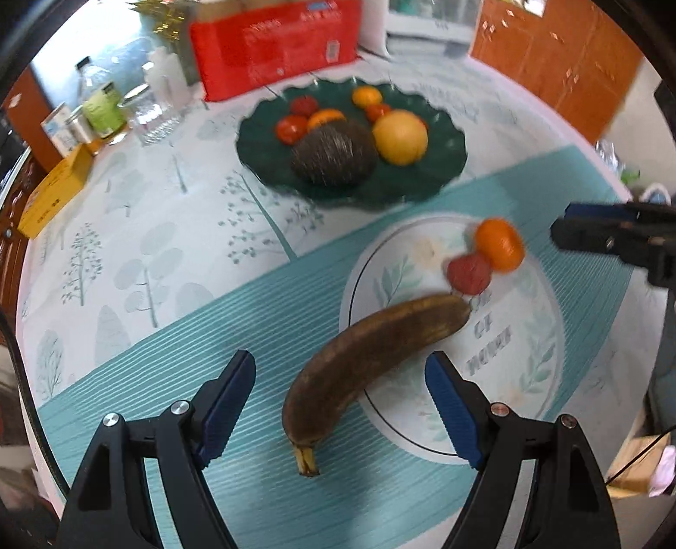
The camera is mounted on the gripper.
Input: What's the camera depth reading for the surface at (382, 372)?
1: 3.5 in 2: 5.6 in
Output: 2
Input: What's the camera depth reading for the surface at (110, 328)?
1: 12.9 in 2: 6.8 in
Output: 2
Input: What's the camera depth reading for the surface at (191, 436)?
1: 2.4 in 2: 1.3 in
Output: 1
